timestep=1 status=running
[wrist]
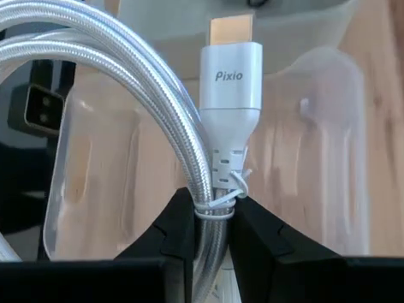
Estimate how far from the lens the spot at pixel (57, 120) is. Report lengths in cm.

roughly 30 cm

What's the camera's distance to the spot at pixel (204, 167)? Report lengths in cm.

roughly 9 cm

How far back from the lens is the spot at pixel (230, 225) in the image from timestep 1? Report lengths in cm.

roughly 9 cm

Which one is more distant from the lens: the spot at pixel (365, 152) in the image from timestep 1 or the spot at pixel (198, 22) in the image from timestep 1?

the spot at pixel (198, 22) in the image from timestep 1

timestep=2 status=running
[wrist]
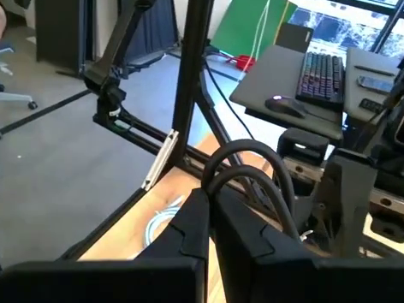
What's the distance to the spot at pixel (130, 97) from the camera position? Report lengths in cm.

roughly 257 cm

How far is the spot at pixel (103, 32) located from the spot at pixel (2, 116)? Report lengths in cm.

roughly 137 cm

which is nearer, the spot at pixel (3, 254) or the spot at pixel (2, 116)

the spot at pixel (3, 254)

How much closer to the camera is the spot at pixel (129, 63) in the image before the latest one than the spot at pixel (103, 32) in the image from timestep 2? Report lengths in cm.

277 cm

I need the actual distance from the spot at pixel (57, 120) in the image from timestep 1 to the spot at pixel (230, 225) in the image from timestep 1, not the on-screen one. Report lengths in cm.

roughly 27 cm

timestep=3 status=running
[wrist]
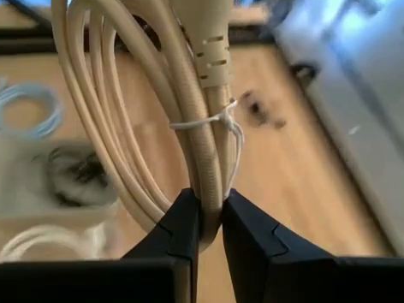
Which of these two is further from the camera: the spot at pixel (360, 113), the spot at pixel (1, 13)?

the spot at pixel (360, 113)

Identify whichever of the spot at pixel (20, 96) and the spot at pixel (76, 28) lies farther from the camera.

the spot at pixel (20, 96)

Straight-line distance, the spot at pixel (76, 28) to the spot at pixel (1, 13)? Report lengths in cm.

roughly 77 cm

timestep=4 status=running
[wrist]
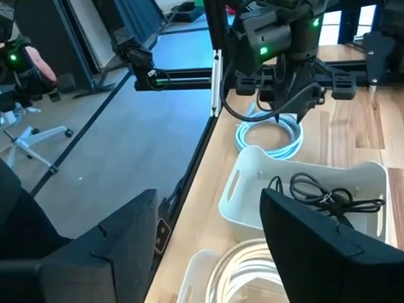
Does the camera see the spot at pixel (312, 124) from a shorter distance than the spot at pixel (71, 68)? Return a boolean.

true

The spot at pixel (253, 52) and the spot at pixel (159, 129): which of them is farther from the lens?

the spot at pixel (159, 129)

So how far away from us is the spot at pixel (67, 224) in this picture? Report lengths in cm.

roughly 165 cm

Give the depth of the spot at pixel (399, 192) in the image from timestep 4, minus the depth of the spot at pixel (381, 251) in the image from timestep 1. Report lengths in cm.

23 cm

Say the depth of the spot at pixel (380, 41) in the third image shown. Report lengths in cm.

roughly 265 cm

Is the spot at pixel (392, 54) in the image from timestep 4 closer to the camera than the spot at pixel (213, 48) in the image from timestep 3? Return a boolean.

false

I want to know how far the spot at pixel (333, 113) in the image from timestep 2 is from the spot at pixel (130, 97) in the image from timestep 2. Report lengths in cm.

roughly 202 cm

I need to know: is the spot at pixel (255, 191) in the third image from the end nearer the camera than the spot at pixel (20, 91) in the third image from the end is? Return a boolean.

true

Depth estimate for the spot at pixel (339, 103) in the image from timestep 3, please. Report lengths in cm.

roughly 211 cm

